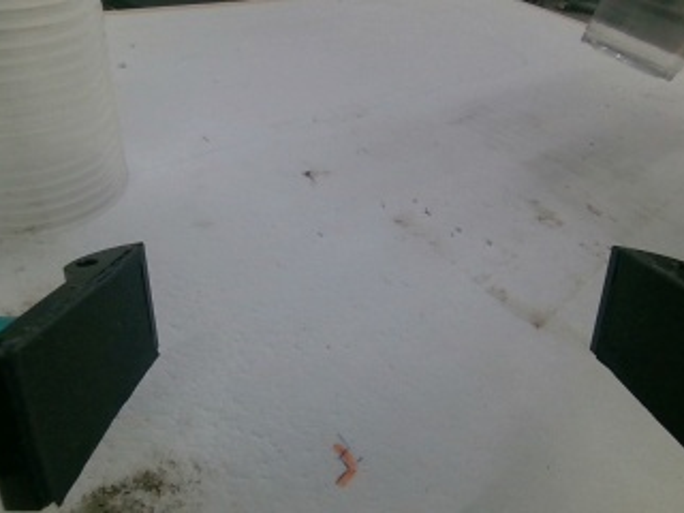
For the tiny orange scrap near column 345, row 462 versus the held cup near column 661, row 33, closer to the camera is the tiny orange scrap.
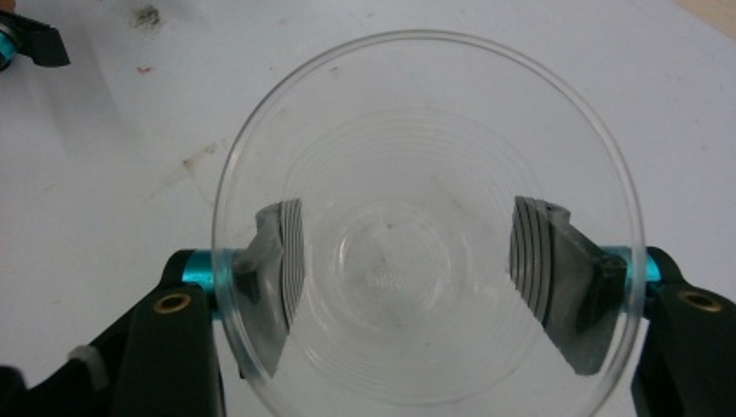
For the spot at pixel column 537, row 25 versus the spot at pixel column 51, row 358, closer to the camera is the spot at pixel column 51, row 358.
